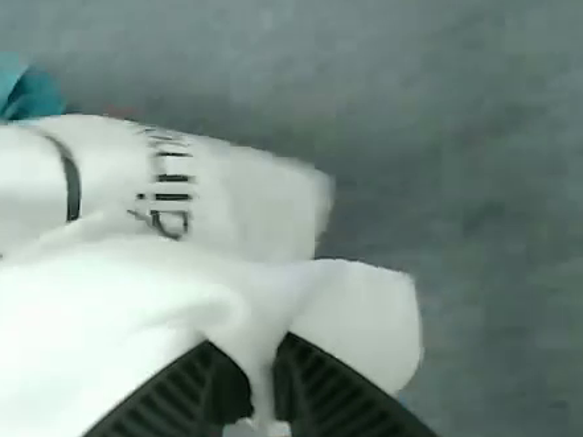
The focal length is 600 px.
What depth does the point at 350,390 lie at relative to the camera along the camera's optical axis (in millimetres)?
107

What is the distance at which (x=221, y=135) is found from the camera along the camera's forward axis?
0.267 meters

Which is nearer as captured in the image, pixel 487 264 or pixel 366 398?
pixel 366 398

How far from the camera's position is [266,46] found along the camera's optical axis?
0.271m

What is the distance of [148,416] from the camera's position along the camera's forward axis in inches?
3.89

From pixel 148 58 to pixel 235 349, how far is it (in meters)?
0.192

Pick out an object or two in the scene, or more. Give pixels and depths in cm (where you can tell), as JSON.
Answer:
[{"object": "teal shirt", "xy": [3, 94], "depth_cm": 26.9}, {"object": "white shirt", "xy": [70, 308]}]

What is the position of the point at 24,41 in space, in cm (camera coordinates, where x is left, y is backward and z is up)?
(12.6, -28.7, 8.3)

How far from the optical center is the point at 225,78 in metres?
0.271

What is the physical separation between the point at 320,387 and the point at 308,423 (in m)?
0.010

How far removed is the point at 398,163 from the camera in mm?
255

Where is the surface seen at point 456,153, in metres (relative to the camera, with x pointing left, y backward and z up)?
(-0.070, -0.253, 0.027)

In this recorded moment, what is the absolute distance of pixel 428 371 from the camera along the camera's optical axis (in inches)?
9.42

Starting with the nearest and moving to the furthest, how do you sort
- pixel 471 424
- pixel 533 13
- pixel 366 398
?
1. pixel 366 398
2. pixel 471 424
3. pixel 533 13

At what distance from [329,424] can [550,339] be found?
0.168 meters

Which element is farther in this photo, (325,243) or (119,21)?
(119,21)

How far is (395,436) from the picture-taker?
0.307 ft

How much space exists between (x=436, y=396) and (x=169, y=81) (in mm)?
179
